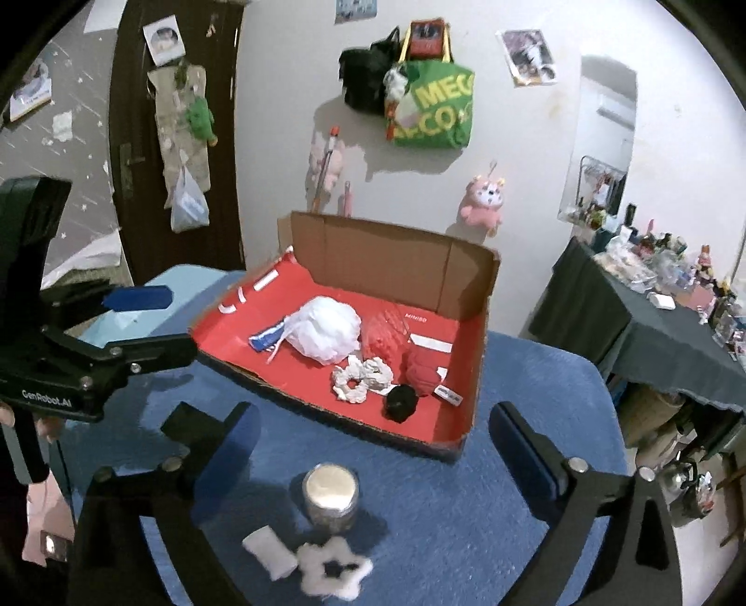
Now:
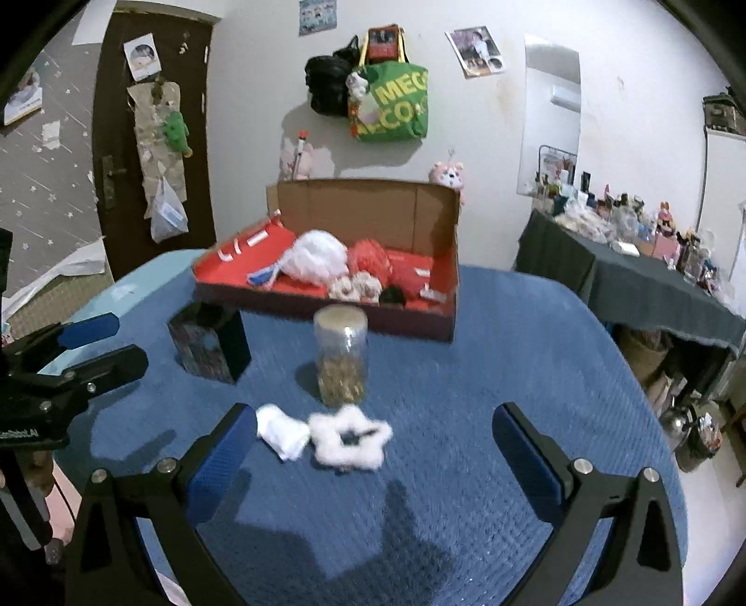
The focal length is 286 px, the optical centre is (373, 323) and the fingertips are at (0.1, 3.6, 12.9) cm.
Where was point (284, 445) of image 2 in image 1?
[274, 571]
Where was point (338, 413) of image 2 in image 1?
[326, 545]
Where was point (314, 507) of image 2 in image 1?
out of view
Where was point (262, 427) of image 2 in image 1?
[255, 549]
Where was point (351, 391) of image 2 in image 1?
[340, 529]
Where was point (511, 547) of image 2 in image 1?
out of view
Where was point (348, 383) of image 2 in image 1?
[339, 526]
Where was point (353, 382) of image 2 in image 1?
[343, 525]
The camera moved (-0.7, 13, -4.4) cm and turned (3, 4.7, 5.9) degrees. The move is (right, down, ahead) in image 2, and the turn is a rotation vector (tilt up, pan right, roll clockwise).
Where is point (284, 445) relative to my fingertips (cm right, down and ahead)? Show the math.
Match in image 1: (274, 571)
Lens distortion: too large to triangulate
Depth: about 18.2 cm
Right of the camera: about -6.3 cm
Down from the camera: about 8.6 cm
Offset = (right, down, depth) - fingertips = (-6.3, 8.6, 18.2) - (0.1, 3.6, 12.9) = (-6.4, 5.0, 5.3) cm
Is that point where the fingertips would close? no
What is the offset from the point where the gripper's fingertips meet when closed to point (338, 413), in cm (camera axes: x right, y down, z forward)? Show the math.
Match in image 1: (326, 545)
Lens distortion: too large to triangulate
Depth: about 21.6 cm
Right of the camera: about -2.8 cm
Down from the camera: about 7.1 cm
Offset = (right, down, depth) - fingertips = (-2.8, 7.1, 21.6) - (0.1, 3.6, 12.9) = (-2.9, 3.5, 8.7) cm
Is that point where the fingertips would close? no
